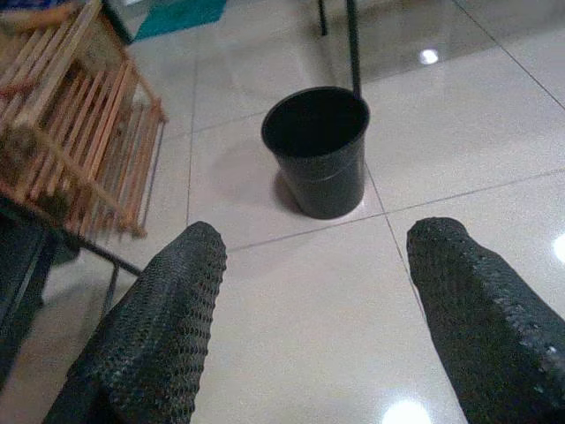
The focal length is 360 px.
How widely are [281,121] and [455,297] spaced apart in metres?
0.880

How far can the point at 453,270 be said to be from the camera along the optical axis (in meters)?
0.078

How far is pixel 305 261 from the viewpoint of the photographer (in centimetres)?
92.4

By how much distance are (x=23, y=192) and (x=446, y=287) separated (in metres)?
1.024

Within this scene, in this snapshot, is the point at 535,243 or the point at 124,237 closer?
the point at 535,243

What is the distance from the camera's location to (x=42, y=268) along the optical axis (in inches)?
25.72

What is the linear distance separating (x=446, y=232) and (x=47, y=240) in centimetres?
76.5

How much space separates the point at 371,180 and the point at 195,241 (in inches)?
38.83

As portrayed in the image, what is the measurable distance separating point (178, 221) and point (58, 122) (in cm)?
45.2

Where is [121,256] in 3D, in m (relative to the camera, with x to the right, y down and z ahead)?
(-0.486, 0.131, 1.066)

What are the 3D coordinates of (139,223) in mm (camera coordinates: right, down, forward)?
(-459, 36, 1127)

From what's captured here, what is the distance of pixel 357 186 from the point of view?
0.923 m

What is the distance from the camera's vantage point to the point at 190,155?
1275 mm

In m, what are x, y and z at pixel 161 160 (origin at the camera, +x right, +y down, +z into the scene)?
(-0.447, -0.186, 1.294)

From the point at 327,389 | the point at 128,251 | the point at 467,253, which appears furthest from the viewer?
the point at 128,251

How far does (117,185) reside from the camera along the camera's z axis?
1.196 meters

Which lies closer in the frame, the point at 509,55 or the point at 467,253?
the point at 467,253

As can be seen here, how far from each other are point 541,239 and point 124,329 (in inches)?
38.53

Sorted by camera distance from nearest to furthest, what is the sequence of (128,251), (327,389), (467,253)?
(467,253), (327,389), (128,251)

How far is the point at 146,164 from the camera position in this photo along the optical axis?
4.108 feet

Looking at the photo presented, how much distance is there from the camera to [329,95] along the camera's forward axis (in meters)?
0.894

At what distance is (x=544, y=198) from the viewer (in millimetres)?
879
